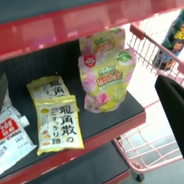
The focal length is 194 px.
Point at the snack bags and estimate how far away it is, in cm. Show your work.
Position in the image: (59, 124)
Opposite edges: (37, 127), (78, 121)
Span in pixels = sqrt((78 - 37)**2 + (127 - 121)**2) = 41 px
Physical span ~ 12.2 cm
Depth = focal length * physical span / span in pixels = 194 * 12.2 / 41 = 57.7 cm
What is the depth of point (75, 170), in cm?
90.1
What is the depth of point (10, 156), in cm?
52.7
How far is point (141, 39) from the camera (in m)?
0.61
